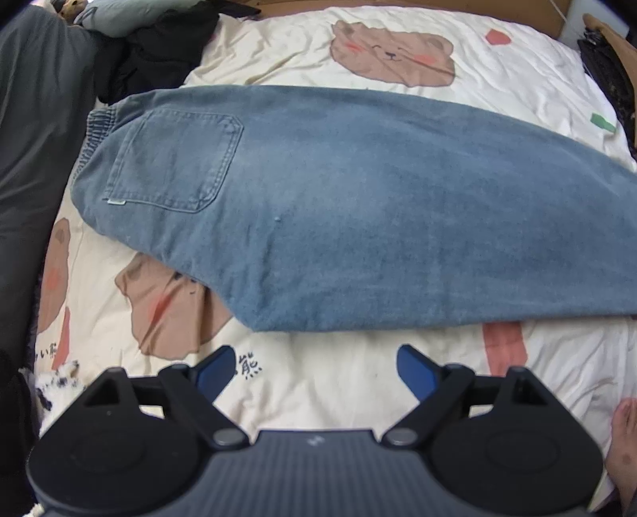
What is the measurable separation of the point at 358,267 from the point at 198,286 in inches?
6.26

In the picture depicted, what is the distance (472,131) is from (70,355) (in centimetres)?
60.9

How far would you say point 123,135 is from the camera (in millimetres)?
298

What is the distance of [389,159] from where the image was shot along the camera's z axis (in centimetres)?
28.2

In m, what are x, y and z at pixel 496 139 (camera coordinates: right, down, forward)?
(0.214, -0.170, 0.270)

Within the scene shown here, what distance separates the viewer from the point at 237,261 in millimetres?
271

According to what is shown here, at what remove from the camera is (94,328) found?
12.28 inches

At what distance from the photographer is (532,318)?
22.5 centimetres

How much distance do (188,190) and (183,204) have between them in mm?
18

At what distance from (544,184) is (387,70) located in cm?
26.1

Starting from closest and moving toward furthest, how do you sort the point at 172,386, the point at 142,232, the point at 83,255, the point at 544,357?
the point at 172,386
the point at 544,357
the point at 142,232
the point at 83,255

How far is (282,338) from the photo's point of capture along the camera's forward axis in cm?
26.9

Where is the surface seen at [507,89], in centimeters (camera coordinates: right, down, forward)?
(28.3, -28.6, 29.6)

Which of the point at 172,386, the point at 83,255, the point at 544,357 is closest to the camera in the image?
the point at 172,386

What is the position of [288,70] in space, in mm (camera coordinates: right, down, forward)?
(-39, -318, 357)

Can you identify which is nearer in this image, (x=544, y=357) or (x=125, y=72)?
(x=544, y=357)

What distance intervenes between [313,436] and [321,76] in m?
0.435

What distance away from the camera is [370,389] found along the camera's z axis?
24.6 centimetres

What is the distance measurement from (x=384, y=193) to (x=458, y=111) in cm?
16.2

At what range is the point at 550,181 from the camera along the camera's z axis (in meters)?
0.245

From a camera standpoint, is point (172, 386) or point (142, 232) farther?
point (142, 232)

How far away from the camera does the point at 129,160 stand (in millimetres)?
294

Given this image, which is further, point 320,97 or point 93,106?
point 93,106
